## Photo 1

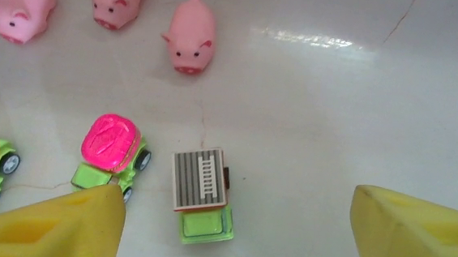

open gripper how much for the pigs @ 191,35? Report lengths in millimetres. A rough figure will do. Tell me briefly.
32 mm wide.
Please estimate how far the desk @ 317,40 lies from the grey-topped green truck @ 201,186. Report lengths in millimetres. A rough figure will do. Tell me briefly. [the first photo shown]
Somewhere around 128 mm.
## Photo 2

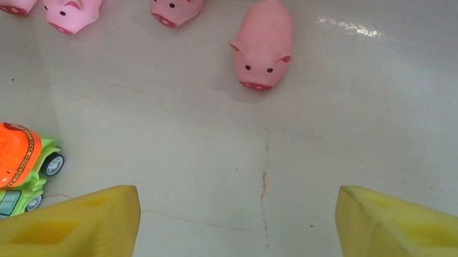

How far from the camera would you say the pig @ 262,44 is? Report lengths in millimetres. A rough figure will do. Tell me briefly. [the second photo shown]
Depth: 160 mm.
